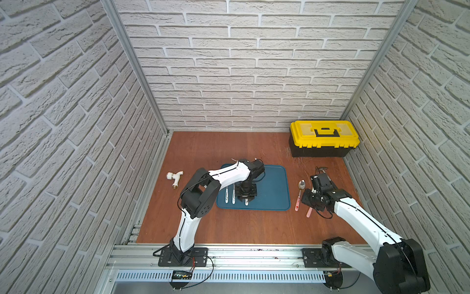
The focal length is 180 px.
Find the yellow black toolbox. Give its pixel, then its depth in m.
(308, 138), 0.972 m
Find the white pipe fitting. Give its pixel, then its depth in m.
(170, 175), 0.973 m
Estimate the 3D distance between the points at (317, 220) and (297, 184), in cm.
20.0
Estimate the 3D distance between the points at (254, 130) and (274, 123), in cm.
14.6
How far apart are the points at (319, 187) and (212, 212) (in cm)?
51.3
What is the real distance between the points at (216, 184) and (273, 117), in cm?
78.2
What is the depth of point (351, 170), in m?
1.092
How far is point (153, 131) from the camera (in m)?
1.120
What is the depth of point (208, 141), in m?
1.180
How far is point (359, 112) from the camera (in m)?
1.022
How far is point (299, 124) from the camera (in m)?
1.031
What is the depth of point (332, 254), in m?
0.650
